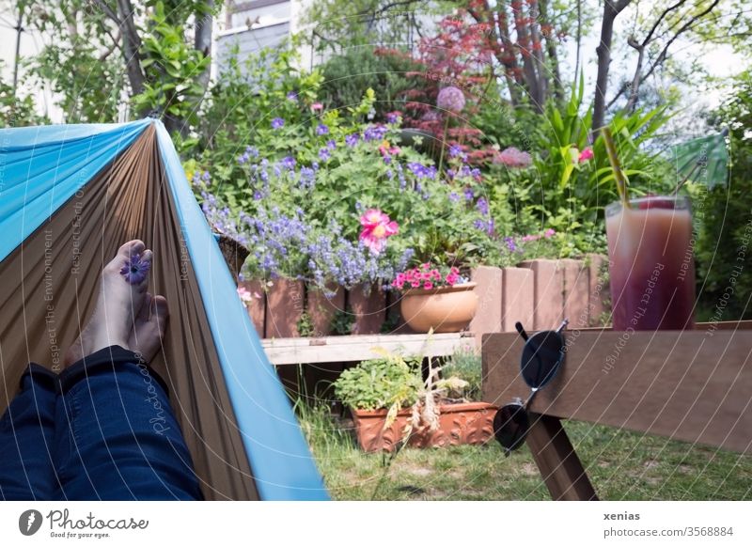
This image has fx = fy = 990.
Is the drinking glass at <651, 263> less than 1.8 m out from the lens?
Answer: Yes
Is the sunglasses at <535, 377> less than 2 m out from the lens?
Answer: Yes
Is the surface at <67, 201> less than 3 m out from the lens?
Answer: Yes
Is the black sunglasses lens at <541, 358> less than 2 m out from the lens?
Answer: Yes
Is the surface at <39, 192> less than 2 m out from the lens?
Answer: Yes
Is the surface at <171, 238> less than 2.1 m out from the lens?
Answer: Yes
